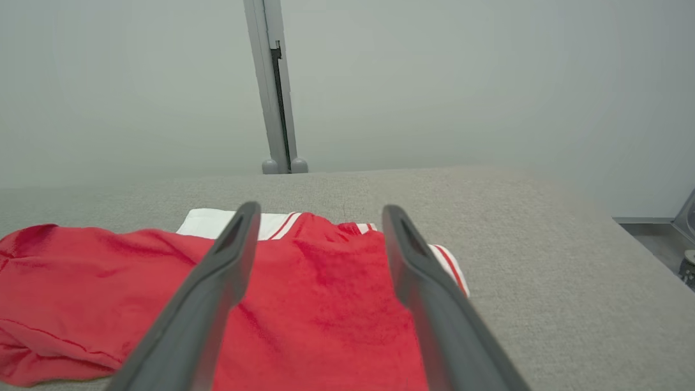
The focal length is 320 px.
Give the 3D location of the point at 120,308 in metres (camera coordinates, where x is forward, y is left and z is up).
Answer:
(0.212, 0.165, -0.083)

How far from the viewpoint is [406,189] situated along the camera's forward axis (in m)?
0.398

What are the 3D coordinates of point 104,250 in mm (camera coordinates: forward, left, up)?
(272, 228, -52)

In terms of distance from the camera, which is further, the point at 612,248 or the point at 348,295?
the point at 612,248

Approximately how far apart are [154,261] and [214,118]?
48.4cm

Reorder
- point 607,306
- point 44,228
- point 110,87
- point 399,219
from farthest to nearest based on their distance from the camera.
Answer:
point 110,87
point 44,228
point 607,306
point 399,219

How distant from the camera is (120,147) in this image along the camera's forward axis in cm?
69.4

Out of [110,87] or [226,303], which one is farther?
[110,87]

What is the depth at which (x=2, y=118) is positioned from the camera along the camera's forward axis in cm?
64.3

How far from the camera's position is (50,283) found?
23.9 cm

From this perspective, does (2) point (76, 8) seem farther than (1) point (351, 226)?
Yes

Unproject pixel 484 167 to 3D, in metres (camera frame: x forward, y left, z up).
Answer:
(0.457, -0.194, 0.041)

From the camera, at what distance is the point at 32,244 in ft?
0.892

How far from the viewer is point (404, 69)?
0.615 m

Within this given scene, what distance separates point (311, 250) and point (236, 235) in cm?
16.6

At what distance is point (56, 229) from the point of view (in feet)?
0.950

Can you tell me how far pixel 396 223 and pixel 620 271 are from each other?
301 mm

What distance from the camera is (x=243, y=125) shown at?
67.4 centimetres

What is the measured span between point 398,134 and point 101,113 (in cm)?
66.3

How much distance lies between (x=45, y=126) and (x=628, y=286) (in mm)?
1052

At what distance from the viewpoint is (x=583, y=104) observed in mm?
653

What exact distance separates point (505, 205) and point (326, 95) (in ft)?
1.366

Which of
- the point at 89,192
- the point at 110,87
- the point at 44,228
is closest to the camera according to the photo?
the point at 44,228
